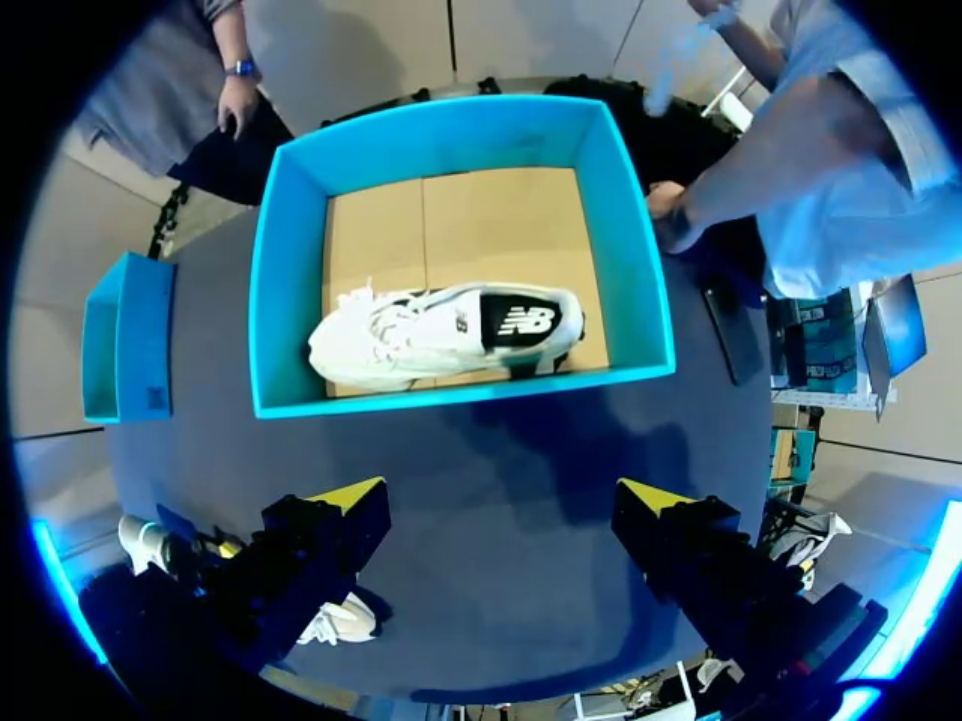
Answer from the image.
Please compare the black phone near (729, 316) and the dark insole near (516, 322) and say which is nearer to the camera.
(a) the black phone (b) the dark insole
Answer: (b) the dark insole
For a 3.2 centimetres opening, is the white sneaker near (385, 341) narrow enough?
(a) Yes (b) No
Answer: (b) No
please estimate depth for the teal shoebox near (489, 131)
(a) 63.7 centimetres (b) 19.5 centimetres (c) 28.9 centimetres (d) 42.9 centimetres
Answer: (c) 28.9 centimetres
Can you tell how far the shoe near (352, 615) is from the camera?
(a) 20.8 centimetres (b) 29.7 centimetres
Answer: (b) 29.7 centimetres
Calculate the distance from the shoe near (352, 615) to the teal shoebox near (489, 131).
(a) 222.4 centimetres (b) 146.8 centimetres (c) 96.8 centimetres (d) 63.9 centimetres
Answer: (d) 63.9 centimetres
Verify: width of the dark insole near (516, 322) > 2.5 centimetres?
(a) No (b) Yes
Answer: (b) Yes
